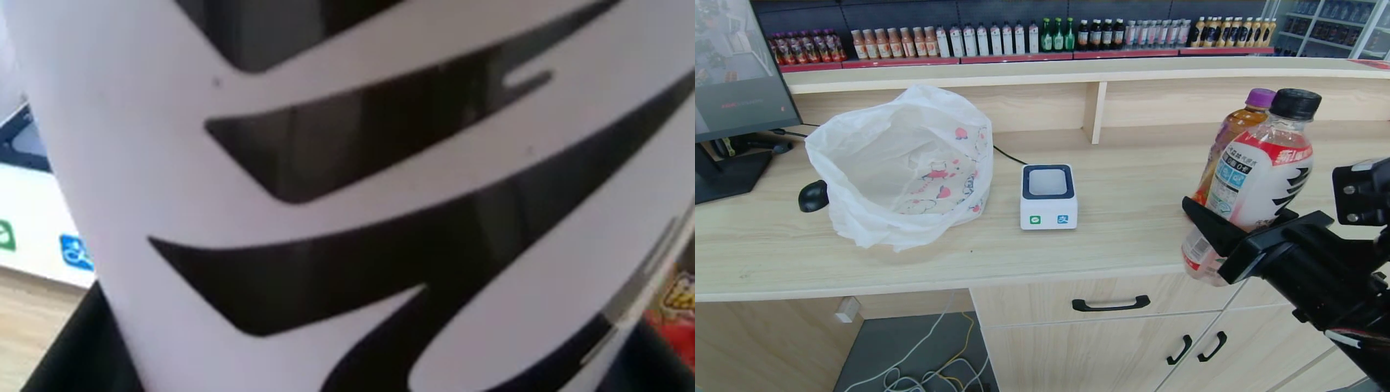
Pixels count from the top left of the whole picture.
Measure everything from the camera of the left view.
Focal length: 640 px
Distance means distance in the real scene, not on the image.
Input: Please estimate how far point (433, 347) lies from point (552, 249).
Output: ~1.4 centimetres
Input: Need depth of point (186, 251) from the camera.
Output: ~5.8 centimetres
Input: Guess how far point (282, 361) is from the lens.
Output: ~6.3 centimetres
